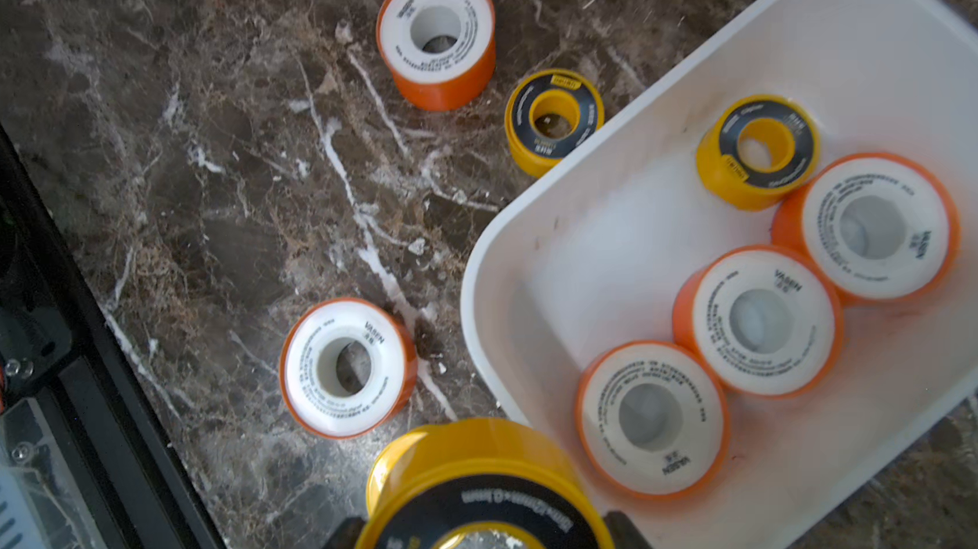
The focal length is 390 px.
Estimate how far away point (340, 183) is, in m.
0.25
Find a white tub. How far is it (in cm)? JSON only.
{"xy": [584, 258], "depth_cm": 22.9}
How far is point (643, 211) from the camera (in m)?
0.23
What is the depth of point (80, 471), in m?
0.24
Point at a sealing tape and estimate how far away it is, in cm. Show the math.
Location: (870, 219)
Opposite edges: (830, 279), (924, 168)
Size in pixels = √((924 - 830)² + (279 - 168)²) = 145 px
Physical size ≈ 7.1 cm
Depth = focal length · physical size / size in pixels = 390 · 7.1 / 145 = 19.1 cm
